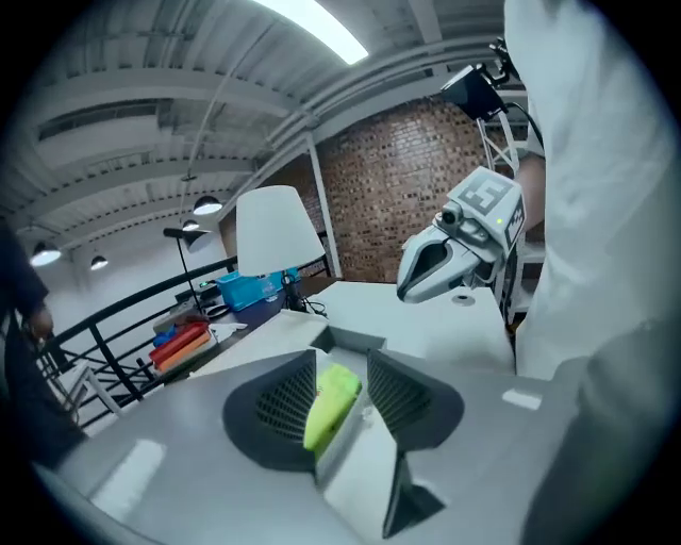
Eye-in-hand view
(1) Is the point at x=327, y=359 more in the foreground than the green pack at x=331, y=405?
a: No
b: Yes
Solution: a
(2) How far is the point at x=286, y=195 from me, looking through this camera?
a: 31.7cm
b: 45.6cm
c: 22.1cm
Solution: a
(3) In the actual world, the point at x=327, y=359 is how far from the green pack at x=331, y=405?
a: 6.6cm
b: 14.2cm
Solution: a
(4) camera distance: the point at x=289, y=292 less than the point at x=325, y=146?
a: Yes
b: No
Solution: a
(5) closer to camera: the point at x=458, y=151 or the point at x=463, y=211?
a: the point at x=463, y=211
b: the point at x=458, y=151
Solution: a
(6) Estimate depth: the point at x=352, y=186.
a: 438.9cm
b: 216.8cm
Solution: b
